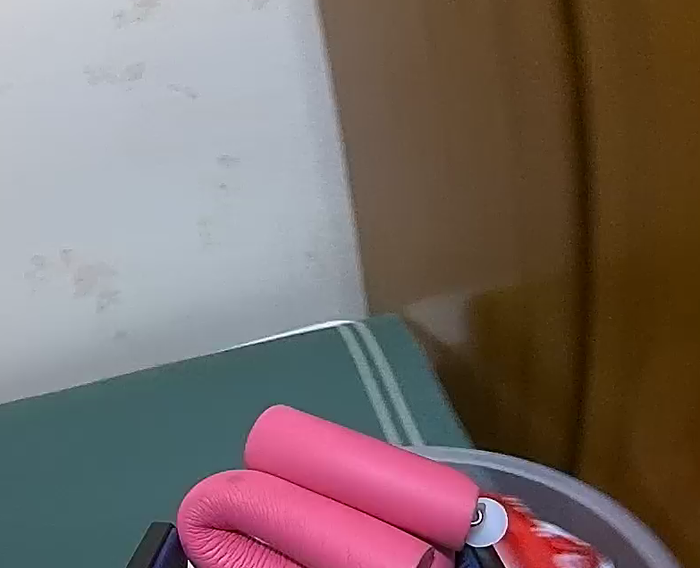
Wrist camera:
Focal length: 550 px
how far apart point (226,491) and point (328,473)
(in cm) 2.0 centimeters
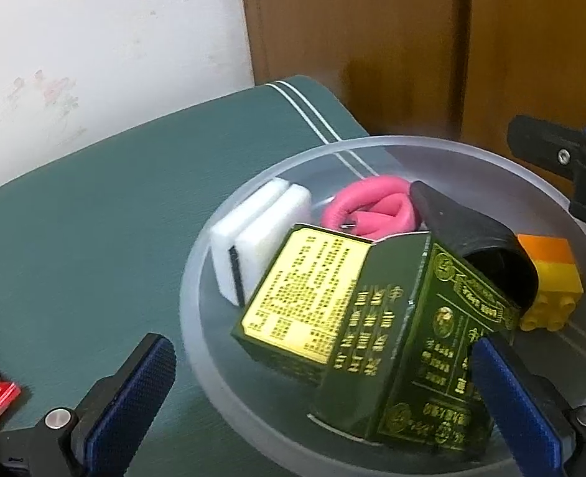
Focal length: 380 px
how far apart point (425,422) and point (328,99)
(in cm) 29.4 centimeters
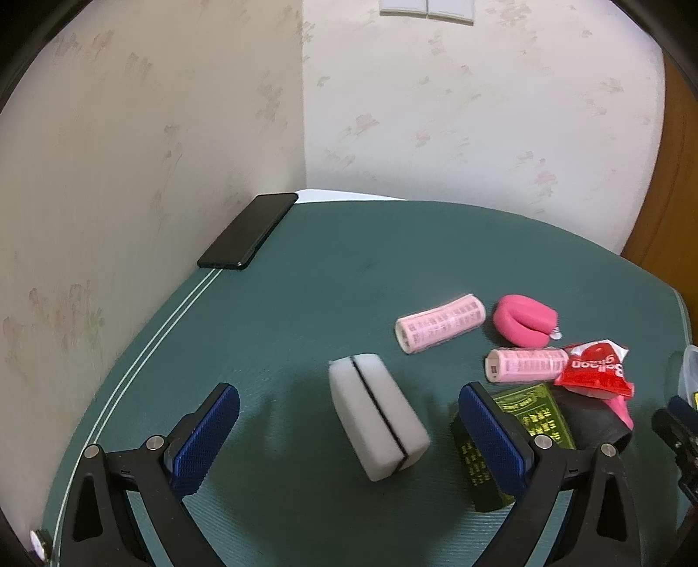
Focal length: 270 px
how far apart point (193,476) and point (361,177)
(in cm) 56.7 centimeters
